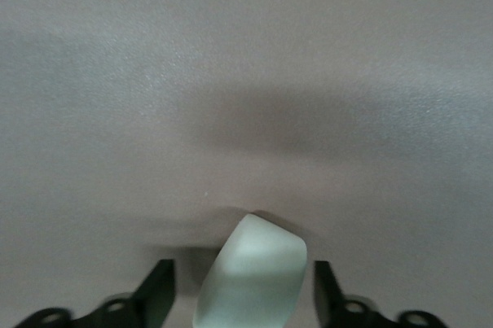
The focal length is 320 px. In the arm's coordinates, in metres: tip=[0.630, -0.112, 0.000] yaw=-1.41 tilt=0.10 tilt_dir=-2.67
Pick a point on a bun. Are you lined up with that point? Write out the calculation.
Bun: at (251, 294)
Where the gripper would land: (243, 285)
Gap right in the picture ≈ 0.004 m
Gap up in the picture ≈ 0.011 m (as if seen from straight overhead; perspective puts the point's pixel below the landing spot)
Picture right, in the arm's axes = (cos(yaw), sin(yaw)) = (cos(-1.41), sin(-1.41)) = (0.160, -0.987)
Picture up, in the arm's axes = (-sin(yaw), cos(yaw)) = (0.987, 0.160)
Move = gap right × picture right + gap up × picture up = 0.004 × (0.160, -0.987) + 0.011 × (0.987, 0.160) = (0.011, -0.002) m
Target = tip + move = (0.630, -0.112) + (0.011, -0.002) = (0.641, -0.114) m
Distance to move = √(0.011² + (-0.002)²) = 0.011 m
Lined up (within 0.02 m)? 0.011 < 0.02, so yes
